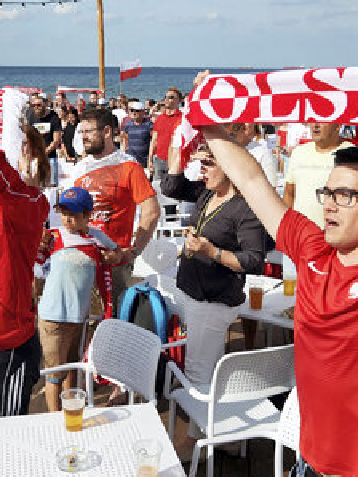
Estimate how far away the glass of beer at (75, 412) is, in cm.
245.7
